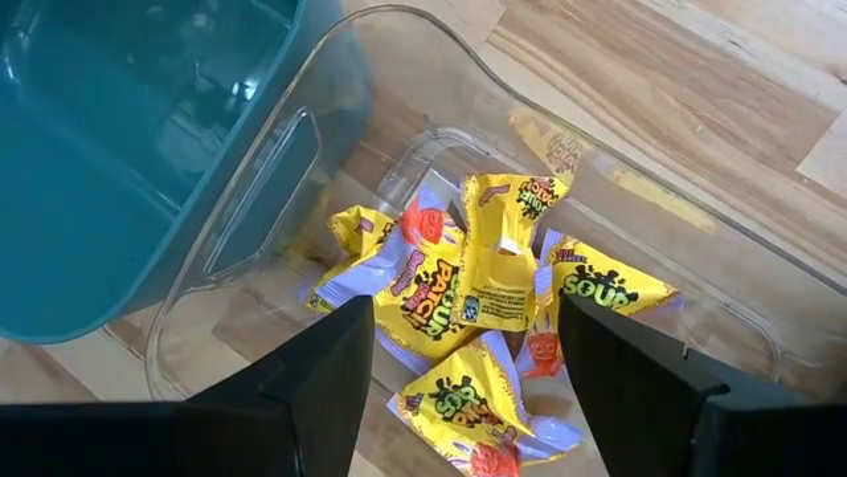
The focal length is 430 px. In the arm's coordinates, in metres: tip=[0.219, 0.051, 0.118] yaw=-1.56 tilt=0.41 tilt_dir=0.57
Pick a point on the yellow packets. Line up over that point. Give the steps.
Yellow packets: pixel (437, 284)
Where the gripper would land: (502, 275)
Error right in the picture ≈ -0.031 m
Error up in the picture ≈ -0.005 m
Picture right, in the arm's axes = (cos(yaw), sin(yaw)) = (cos(-1.56), sin(-1.56)) = (0.011, -1.000)
Picture up, in the arm's axes = (-sin(yaw), cos(yaw)) = (1.000, 0.011)
Move = error right × picture right + error up × picture up = -0.031 × (0.011, -1.000) + (-0.005) × (1.000, 0.011) = (-0.005, 0.031) m
New position = tip + move = (0.219, 0.051) + (-0.005, 0.031) = (0.214, 0.082) m
Length of the move = √((-0.005)² + 0.031²) = 0.031 m
Lined up before the move (within 0.02 m)? 0.031 ≥ 0.02, so no
